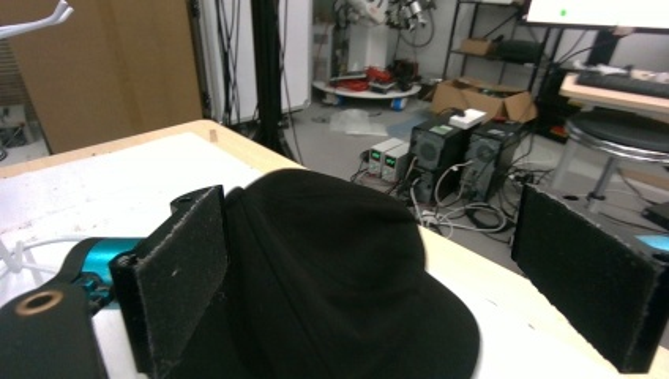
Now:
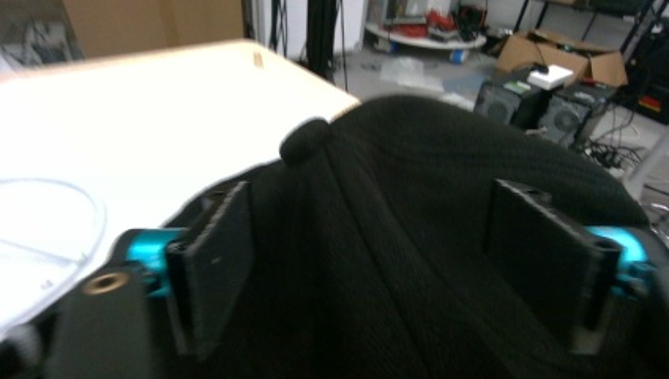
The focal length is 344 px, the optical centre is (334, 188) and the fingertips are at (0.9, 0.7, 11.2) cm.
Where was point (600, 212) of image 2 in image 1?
[384, 217]
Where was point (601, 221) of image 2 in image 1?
[384, 222]
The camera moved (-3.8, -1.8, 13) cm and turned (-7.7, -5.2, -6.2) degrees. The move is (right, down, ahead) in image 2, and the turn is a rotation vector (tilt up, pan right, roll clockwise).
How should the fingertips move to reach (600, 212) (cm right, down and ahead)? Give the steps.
Same point in image 1: (384, 217)
Lens distortion: small
With the camera's turn undone = (384, 217) rotated by (7.7, 5.2, 6.2) degrees = (415, 178)
Shift in x = 415 − 600 = -185 px
Pixels from centre = 415 − 334 = 81 px
Depth = (focal length × move right − pixels from centre × move ahead) / shift = (344 × (-3.8) − 81 × 13) / (-185) = (-1307.2 − 1053) / (-185) = -2360.2 / (-185) = 12.8 cm
Right of the camera = (x − centre x) × depth / focal length = (600 − 334) × 12.8 / 344 = 9.9 cm
Down from the camera = (y − centre y) × depth / focal length = (212 − 188) × 12.8 / 344 = 0.9 cm
Offset = (right, down, depth) − fingertips = (9.9, 0.9, 12.8) − (0.9, 0.7, 11.2) = (9.0, 0.2, 1.6) cm
Between the fingers? no
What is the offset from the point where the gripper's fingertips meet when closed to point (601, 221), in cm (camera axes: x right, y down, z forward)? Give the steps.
Same point in image 1: (384, 222)
Lens distortion: small
With the camera's turn undone = (384, 222) rotated by (7.7, 5.2, 6.2) degrees = (414, 183)
Shift in x = 414 − 601 = -187 px
Pixels from centre = 414 − 334 = 80 px
Depth = (focal length × move right − pixels from centre × move ahead) / shift = (344 × (-3.8) − 80 × 13) / (-187) = (-1307.2 − 1040) / (-187) = -2347.2 / (-187) = 12.6 cm
Right of the camera = (x − centre x) × depth / focal length = (601 − 334) × 12.6 / 344 = 9.8 cm
Down from the camera = (y − centre y) × depth / focal length = (221 − 188) × 12.6 / 344 = 1.2 cm
Offset = (right, down, depth) − fingertips = (9.8, 1.2, 12.6) − (0.9, 0.7, 11.2) = (8.9, 0.5, 1.4) cm
Between the fingers? no
